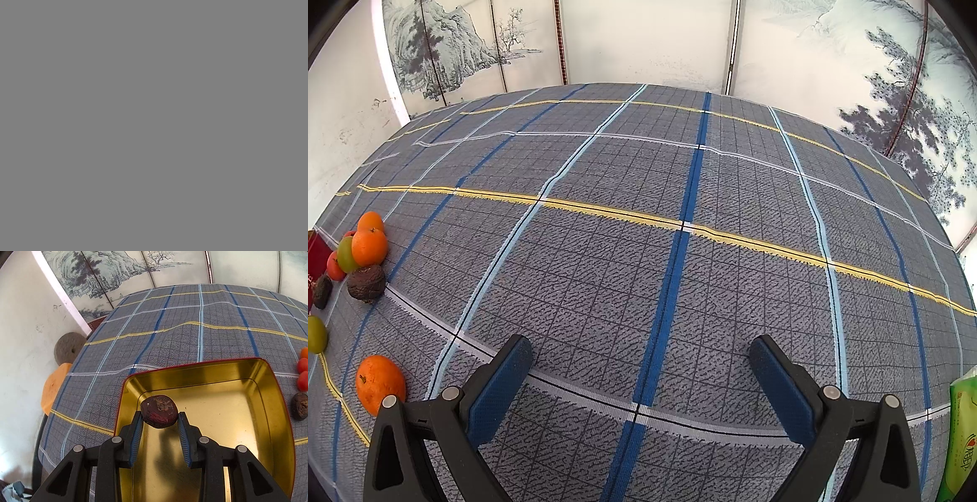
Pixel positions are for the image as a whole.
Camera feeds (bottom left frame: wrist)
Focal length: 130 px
Out of the gold tin tray at [265, 394] and the orange cushion at [53, 386], the one further from the camera is the orange cushion.
The camera is separated from the surface at [145, 491] by eleven centimetres.
The depth of the dark wrinkled purple fruit at [159, 411] is eleven centimetres.
Along the camera's viewing axis, the surface at [209, 311] is twenty-six centimetres out.
